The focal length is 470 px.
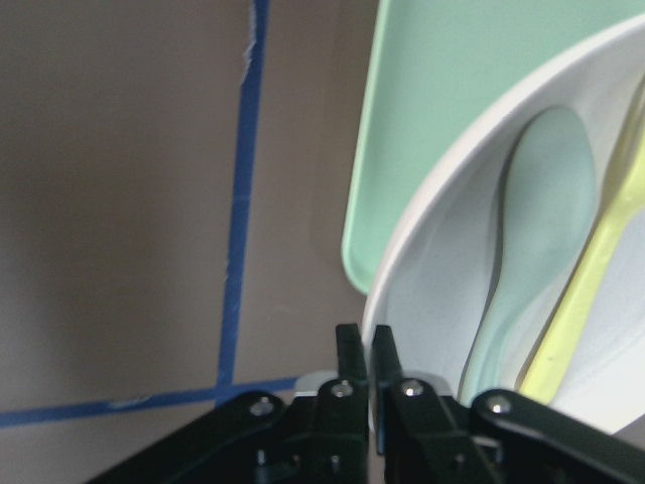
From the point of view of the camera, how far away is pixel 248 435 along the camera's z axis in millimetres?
99

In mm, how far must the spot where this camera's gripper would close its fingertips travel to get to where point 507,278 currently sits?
63

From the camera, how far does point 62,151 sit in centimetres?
20.9

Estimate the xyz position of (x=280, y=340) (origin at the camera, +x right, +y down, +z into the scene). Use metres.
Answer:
(-0.031, 0.061, 0.288)

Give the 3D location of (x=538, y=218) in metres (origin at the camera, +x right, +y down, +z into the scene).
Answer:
(0.073, -0.008, 0.166)

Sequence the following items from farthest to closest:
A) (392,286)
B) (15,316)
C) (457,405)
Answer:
(15,316), (392,286), (457,405)

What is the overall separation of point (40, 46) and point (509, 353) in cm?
23.1

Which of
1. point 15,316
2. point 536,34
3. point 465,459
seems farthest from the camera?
point 536,34

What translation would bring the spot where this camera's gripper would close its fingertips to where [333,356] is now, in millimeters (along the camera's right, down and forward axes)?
(-10, 37, 147)

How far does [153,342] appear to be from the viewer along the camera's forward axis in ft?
0.852

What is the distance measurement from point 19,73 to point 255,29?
100mm

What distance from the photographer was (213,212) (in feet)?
0.796

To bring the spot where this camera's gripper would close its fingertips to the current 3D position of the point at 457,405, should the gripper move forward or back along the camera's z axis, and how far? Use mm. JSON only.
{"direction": "back", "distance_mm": 52}

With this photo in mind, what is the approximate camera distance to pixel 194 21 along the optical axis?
0.207 meters

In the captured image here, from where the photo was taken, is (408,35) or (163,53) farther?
(408,35)

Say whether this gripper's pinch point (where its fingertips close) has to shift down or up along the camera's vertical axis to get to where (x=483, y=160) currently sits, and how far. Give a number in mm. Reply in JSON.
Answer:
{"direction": "up", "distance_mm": 63}

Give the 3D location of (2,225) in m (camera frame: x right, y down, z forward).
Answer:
(-0.148, -0.007, 0.212)

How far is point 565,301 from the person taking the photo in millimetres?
189

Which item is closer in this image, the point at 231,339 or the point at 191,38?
the point at 191,38

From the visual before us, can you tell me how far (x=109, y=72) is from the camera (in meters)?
0.203

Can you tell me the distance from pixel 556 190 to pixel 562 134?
0.020 m

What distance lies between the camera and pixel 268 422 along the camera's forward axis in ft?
0.341

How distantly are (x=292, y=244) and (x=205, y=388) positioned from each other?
0.103 meters

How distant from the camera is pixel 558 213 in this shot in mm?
166

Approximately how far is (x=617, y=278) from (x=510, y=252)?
0.190ft

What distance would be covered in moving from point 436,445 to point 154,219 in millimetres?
189

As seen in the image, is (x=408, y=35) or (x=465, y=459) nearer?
(x=465, y=459)
